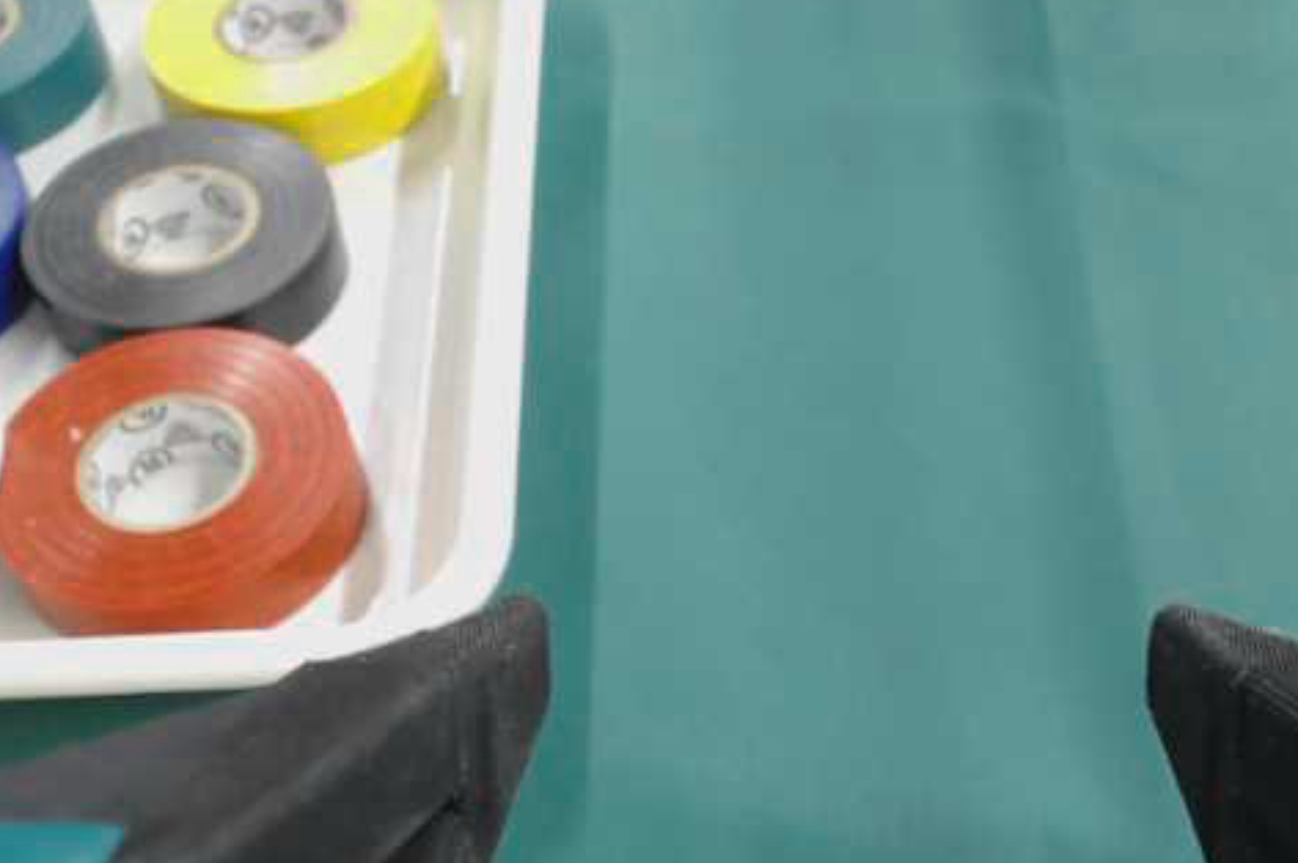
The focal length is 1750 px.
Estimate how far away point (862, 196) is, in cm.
43.9
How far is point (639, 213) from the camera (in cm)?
43.5
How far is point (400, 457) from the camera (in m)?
0.388
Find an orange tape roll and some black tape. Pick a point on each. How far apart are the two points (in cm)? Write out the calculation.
Orange tape roll: at (182, 487), depth ≈ 38.3 cm
Black tape: at (147, 237), depth ≈ 41.9 cm
Offset in the image plane ≈ 6.5 cm
Depth offset = 41.9 - 38.3 = 3.6 cm
Straight-line distance = √(offset in the image plane² + depth offset²) = √(6.5² + 3.6²) = 7.4 cm
